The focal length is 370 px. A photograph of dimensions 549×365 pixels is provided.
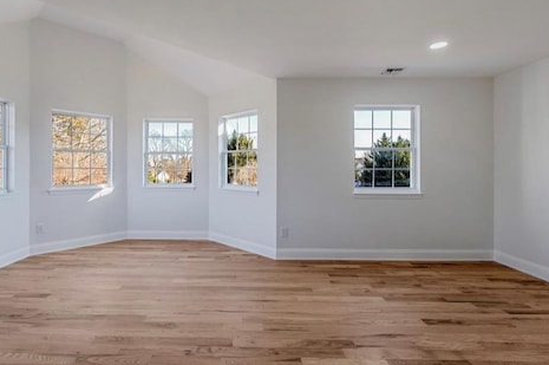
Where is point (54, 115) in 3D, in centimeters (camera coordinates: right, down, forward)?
(-312, -96, 490)

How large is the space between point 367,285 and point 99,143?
4.30m

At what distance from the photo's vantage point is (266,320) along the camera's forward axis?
115 inches

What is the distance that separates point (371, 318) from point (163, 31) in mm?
2961

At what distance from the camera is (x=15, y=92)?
14.1 ft

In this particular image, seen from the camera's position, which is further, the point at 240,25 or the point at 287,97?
the point at 287,97

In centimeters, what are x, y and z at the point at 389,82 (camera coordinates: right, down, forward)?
(145, -130, 485)

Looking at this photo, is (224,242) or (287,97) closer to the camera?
(287,97)

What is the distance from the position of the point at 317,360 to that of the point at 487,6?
269cm

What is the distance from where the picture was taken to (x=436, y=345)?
266cm

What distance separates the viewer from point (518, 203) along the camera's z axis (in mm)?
4636

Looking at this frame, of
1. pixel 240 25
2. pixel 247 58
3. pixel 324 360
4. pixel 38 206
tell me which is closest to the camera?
pixel 324 360

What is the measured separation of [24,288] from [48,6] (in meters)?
3.36

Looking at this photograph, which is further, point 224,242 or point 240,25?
point 224,242

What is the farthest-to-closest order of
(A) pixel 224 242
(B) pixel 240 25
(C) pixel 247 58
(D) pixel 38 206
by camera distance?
(A) pixel 224 242
(D) pixel 38 206
(C) pixel 247 58
(B) pixel 240 25

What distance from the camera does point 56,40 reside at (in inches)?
187

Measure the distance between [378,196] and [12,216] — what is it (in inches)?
183

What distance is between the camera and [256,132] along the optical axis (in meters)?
5.18

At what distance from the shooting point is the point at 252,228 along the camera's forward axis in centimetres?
522

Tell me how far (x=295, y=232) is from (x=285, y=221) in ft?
0.64

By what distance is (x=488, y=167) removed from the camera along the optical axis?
16.3 ft

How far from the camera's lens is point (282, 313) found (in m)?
3.08

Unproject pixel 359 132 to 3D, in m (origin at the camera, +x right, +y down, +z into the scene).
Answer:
(1.10, -0.66, 4.95)
